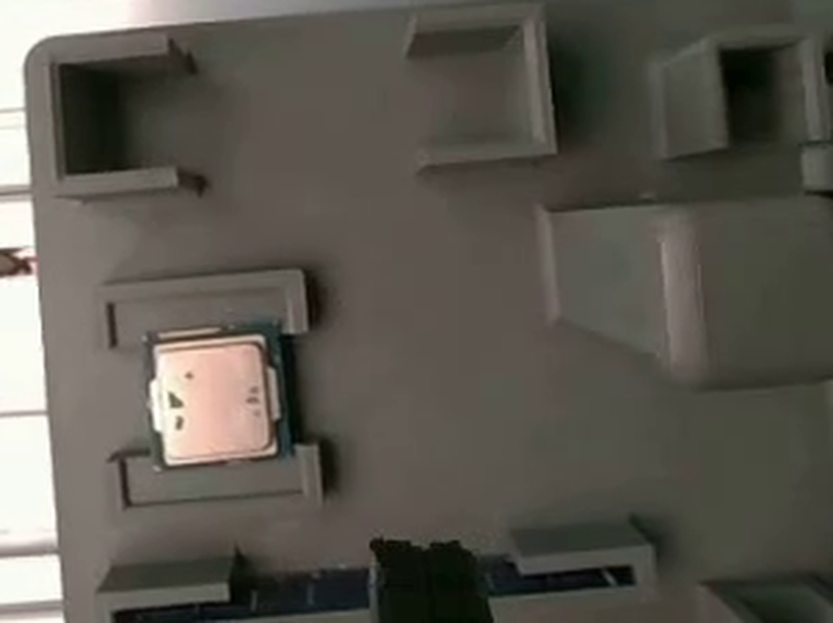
Question: Wider than 2 centimeters? I mean the cpu at column 213, row 395. Write 1 for yes and 0 for no.
Answer: 1

Question: What is the Euclidean distance between the grey holder tray at column 569, row 431 and the cpu at column 213, row 395? I need it in cm. Answer in a sentence.
Answer: The distance separating the grey holder tray at column 569, row 431 and the cpu at column 213, row 395 is roughly 10.0 centimeters.

